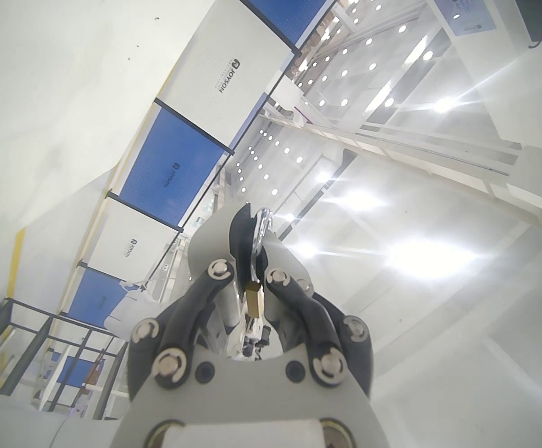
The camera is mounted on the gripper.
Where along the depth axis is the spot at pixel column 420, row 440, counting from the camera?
3.61 metres
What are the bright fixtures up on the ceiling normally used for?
Lighting up the room
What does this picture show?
It shows a robot gripper with black-linked fingers around a shiny metal item, in a brightly lit hall with blue and white panels.
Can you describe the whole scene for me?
A grey and black robotic gripper reaches into a large, bright indoor space, with a shiny metal piece between its fingers. Blue and white partition panels run along the left side at a tilted angle. Many bright lights shine from the high white ceiling on the right.
